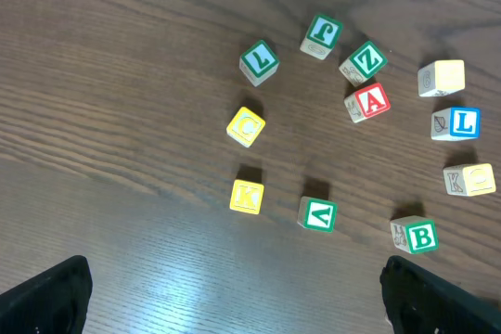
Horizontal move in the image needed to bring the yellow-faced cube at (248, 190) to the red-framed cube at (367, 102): right.
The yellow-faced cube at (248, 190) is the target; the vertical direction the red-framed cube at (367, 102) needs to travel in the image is down.
